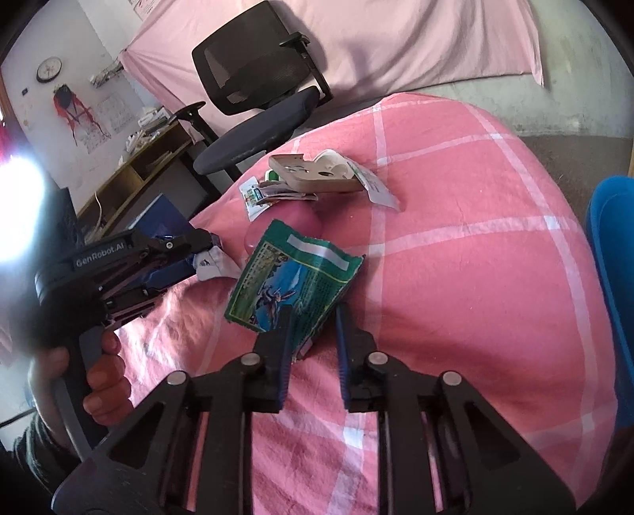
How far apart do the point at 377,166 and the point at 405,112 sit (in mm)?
90

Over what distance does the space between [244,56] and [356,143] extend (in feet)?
3.12

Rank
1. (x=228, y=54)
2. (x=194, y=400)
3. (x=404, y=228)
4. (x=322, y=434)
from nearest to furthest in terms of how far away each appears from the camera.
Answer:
1. (x=194, y=400)
2. (x=322, y=434)
3. (x=404, y=228)
4. (x=228, y=54)

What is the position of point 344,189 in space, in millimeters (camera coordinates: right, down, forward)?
(22, -44, 166)

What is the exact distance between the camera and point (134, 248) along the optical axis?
12.0 cm

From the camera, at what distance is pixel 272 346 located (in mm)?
84

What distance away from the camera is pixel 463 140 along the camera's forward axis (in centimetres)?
15.4

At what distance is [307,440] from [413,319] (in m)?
0.07

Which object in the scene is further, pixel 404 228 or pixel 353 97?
pixel 353 97

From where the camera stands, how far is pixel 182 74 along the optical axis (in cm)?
89.2

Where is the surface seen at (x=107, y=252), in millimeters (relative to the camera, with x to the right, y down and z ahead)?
(-117, 0, 102)

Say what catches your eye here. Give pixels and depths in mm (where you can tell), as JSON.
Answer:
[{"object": "beige socket strip", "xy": [313, 178], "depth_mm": 162}, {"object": "office chair", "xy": [258, 99], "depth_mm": 922}, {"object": "green snack packet", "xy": [293, 277], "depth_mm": 121}, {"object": "blue bin", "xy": [610, 277]}]

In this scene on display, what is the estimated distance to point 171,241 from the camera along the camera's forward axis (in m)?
0.16

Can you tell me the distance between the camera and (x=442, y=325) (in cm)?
8.8

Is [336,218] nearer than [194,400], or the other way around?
[194,400]

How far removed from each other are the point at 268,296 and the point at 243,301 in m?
0.01

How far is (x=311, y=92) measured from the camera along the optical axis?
66.3cm

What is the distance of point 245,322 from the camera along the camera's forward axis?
11.7cm
